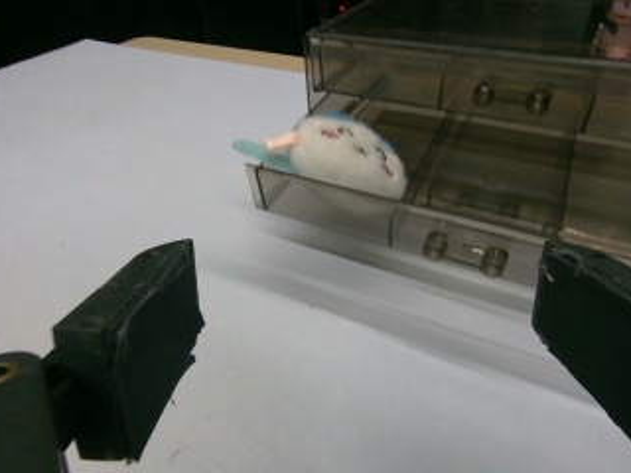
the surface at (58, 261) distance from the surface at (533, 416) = 10.7 inches
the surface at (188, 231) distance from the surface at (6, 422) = 9.2 inches
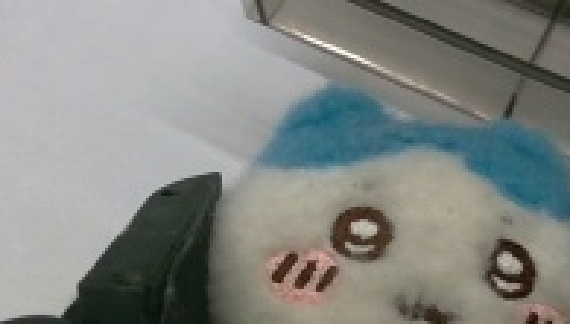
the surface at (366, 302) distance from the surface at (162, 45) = 6.5 inches
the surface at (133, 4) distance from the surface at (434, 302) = 7.4 inches
